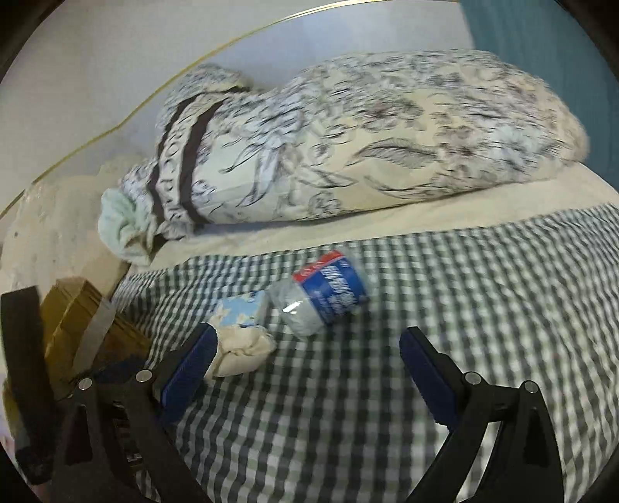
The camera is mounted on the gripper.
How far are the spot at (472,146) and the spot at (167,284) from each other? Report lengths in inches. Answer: 21.7 in
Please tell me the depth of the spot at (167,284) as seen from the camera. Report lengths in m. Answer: 0.366 m
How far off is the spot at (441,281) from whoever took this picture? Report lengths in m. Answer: 0.230 m
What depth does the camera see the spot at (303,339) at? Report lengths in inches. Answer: 9.4 in
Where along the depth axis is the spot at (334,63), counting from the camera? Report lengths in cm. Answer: 42.5 cm
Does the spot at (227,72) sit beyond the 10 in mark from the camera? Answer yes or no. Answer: yes
